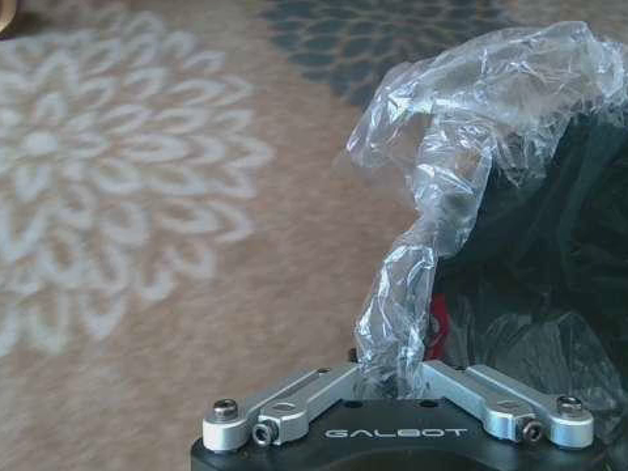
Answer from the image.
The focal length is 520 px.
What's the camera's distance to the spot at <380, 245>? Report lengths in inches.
About 20.9 inches.
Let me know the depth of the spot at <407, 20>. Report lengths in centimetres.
About 71.2 centimetres.
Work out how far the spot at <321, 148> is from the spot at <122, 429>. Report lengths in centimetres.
About 33.9 centimetres.
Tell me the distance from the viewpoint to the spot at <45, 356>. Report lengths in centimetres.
About 43.3 centimetres.
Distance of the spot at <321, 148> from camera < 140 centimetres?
Yes.
